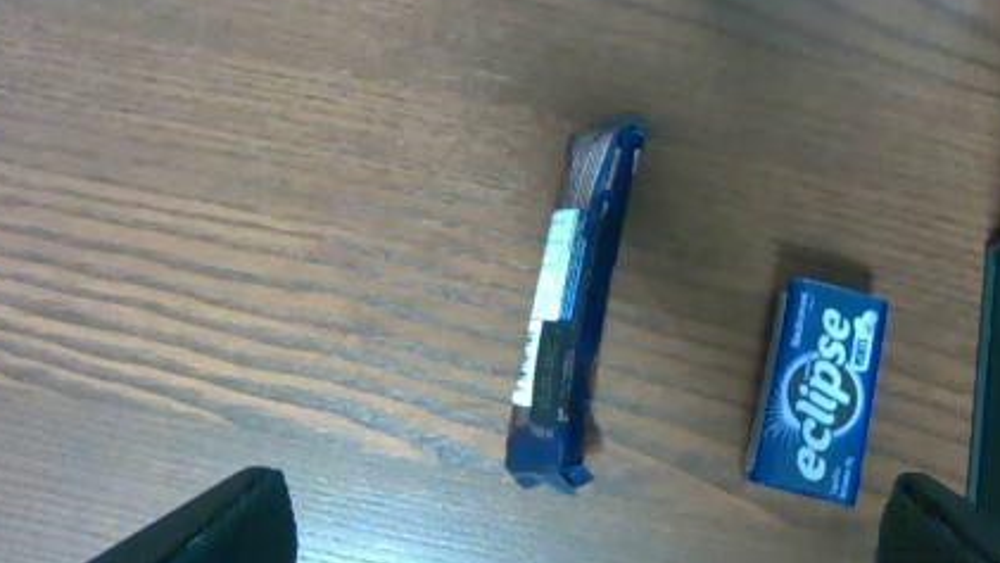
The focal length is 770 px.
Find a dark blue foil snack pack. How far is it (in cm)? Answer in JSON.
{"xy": [552, 395], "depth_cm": 26.7}
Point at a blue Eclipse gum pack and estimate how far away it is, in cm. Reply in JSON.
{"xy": [808, 438], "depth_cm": 27.6}
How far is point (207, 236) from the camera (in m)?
0.30
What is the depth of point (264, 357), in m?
0.29
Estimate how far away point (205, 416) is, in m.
0.28
